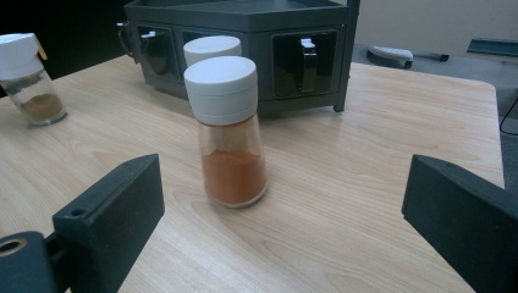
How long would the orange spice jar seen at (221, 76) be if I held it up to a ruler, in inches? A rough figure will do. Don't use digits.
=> six inches
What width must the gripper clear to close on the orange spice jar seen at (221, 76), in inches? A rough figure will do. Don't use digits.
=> two inches
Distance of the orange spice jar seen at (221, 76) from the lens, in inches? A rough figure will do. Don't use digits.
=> eight inches
